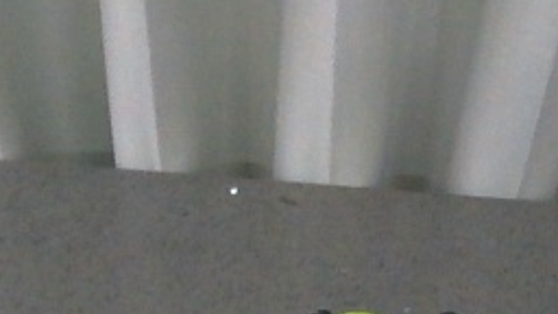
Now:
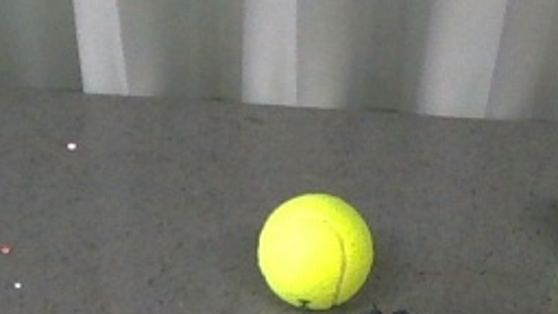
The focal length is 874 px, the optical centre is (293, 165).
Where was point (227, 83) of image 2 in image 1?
[259, 158]
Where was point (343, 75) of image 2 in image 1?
[376, 153]
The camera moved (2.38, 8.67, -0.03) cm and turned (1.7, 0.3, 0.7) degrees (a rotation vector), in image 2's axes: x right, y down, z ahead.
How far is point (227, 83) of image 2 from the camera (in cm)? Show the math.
Match in image 1: (259, 158)
Lens distortion: small
With the camera's turn undone = (259, 158) rotated by (-1.7, -0.3, -0.7) degrees = (254, 184)
Disparity in y = 184 - 83 = 101 px
Pixels from centre = 184 - 165 = 19 px
Depth = (focal length * move down - pixels from centre * move ahead) / disparity = (874 * 8.67 - 19 * (-0.03)) / 101 = (7577.58 - (-0.57)) / 101 = 7578.15 / 101 = 75.0 cm
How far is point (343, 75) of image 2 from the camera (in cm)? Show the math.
Match in image 1: (376, 153)
Lens distortion: small
With the camera's turn undone = (376, 153) rotated by (-1.7, -0.3, -0.7) degrees = (371, 178)
Disparity in y = 178 - 75 = 103 px
Pixels from centre = 178 - 165 = 13 px
Depth = (focal length * move down - pixels from centre * move ahead) / disparity = (874 * 8.67 - 13 * (-0.03)) / 103 = (7577.58 - (-0.39)) / 103 = 7577.97 / 103 = 73.6 cm
